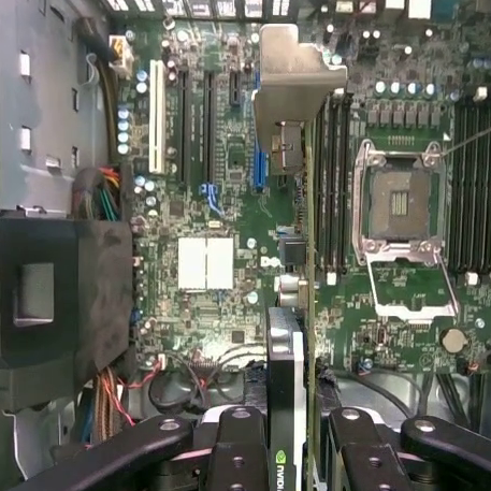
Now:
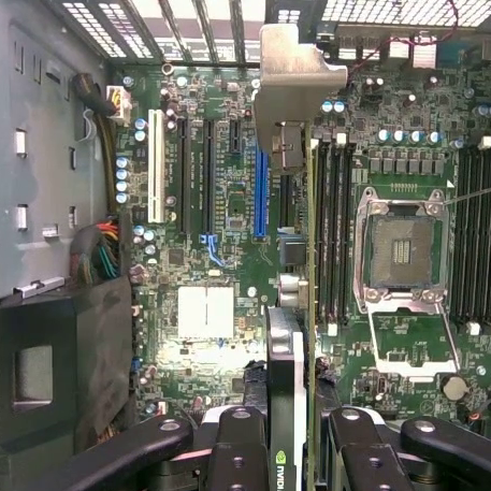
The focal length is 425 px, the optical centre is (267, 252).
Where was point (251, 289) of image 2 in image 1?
[251, 240]
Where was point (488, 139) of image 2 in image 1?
[483, 89]
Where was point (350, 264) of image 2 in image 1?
[349, 216]
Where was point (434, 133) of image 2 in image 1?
[430, 86]
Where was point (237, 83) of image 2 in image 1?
[237, 37]
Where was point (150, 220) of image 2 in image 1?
[151, 170]
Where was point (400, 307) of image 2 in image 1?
[398, 257]
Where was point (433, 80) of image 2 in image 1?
[429, 33]
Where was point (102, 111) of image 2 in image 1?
[104, 56]
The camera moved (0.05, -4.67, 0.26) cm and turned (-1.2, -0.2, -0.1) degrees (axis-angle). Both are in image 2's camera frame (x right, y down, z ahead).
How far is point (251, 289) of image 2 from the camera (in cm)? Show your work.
In image 1: (251, 240)
Lens distortion: small
With the camera's turn undone = (251, 240) rotated by (1.2, 0.2, 0.1) degrees = (253, 231)
Disparity in y = 231 − 289 = -58 px
Pixels from centre = 231 − 252 = -21 px
Depth = (focal length × move down − pixels from centre × move ahead) / disparity = (425 × (-4.67) − (-21) × 0.26) / (-58) = (-1984.75 − (-5.46)) / (-58) = -1979.29 / (-58) = 34.1 cm
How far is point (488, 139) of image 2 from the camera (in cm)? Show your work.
In image 1: (483, 89)
Lens distortion: small
With the camera's turn undone = (483, 89) rotated by (1.2, 0.2, 0.1) degrees = (487, 79)
Disparity in y = 79 − 139 = -60 px
Pixels from centre = 79 − 252 = -173 px
Depth = (focal length × move down − pixels from centre × move ahead) / disparity = (425 × (-4.67) − (-173) × 0.26) / (-60) = (-1984.75 − (-44.98)) / (-60) = -1939.77 / (-60) = 32.3 cm
